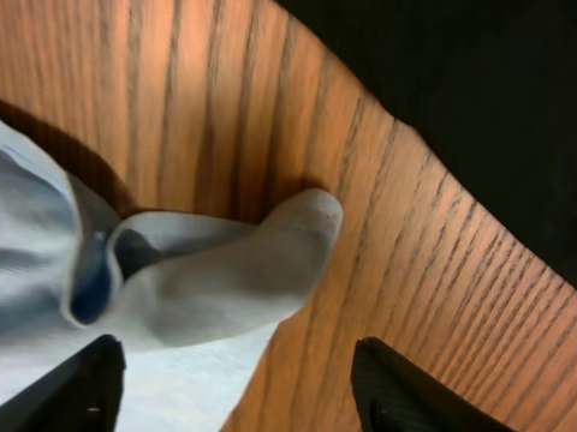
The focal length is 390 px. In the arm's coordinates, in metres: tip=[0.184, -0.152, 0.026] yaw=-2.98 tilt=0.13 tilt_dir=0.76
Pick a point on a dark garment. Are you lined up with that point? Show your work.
Dark garment: pixel (493, 71)
Going straight down, the gripper lands at: (243, 308)
Gap right in the picture ~ 0.056 m
Gap up in the picture ~ 0.063 m
Picture right, in the arm's axes = (cos(yaw), sin(yaw)) = (cos(-2.98), sin(-2.98)) = (-0.987, -0.161)
Picture up, in the arm's axes = (-sin(yaw), cos(yaw)) = (0.161, -0.987)
Move = gap right * picture right + gap up * picture up = 0.056 * (-0.987, -0.161) + 0.063 * (0.161, -0.987) = (-0.045, -0.071) m
New position = tip + move = (0.184, -0.152) + (-0.045, -0.071) = (0.139, -0.223) m
Distance to move = sqrt((-0.045)**2 + (-0.071)**2) = 0.084 m
Lined up (within 0.02 m)? 0.084 >= 0.02, so no
